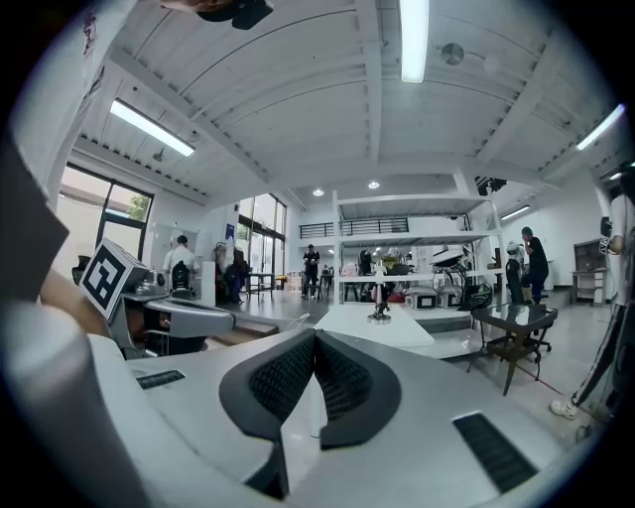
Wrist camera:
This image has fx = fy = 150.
Locate a lamp with one point. -> (377, 310)
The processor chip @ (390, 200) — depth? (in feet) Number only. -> Not in view.
